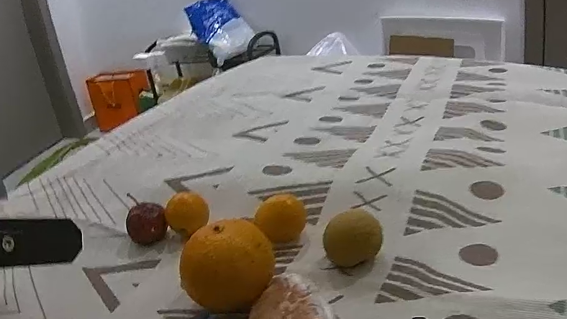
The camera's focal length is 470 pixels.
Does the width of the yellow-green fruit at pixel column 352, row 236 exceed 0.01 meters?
Yes
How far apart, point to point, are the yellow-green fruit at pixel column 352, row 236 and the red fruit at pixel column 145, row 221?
0.116 meters
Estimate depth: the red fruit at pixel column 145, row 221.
It's about 0.246 meters away.
